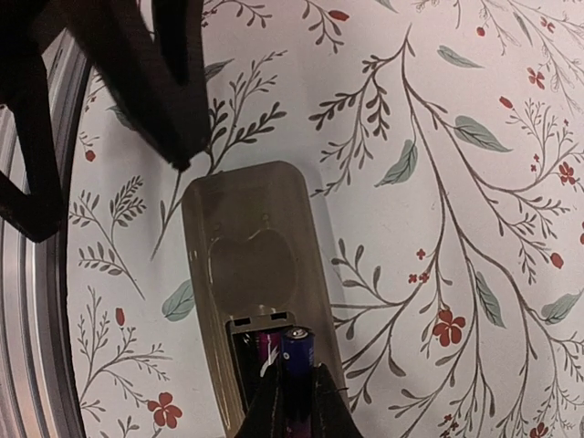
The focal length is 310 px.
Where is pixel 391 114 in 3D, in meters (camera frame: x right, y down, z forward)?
(0.044, -0.046, 0.131)

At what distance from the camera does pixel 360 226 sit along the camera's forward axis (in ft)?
0.406

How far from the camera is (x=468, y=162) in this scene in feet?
0.407

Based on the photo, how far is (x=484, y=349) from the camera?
0.357ft

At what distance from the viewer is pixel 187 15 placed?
0.062 m

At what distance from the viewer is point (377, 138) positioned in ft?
0.426

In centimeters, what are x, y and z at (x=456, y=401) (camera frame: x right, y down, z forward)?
(7.1, 8.0, 10.6)

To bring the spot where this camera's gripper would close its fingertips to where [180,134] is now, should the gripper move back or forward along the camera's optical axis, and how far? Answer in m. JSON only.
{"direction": "back", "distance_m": 0.035}

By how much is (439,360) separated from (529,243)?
0.223 feet

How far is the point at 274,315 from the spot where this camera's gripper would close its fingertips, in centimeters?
2.2

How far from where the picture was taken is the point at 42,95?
0.290 ft

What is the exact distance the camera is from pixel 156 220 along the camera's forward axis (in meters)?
0.133

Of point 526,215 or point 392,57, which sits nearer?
point 526,215

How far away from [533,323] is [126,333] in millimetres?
190

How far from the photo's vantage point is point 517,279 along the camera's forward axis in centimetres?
11.2

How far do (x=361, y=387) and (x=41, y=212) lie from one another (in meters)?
0.137

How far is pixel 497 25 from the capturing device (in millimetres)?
136

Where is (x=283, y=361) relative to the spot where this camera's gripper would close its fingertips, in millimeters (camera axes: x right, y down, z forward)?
(-4, -10, -8)

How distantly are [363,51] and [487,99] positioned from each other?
6.8cm

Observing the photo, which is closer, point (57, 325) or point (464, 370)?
point (464, 370)

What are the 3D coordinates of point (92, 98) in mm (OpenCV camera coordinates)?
(-121, -71, 152)

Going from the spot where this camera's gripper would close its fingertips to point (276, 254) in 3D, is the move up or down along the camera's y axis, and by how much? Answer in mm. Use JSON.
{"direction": "up", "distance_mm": 40}

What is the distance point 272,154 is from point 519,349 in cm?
14.4

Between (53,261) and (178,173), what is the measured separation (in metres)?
0.095
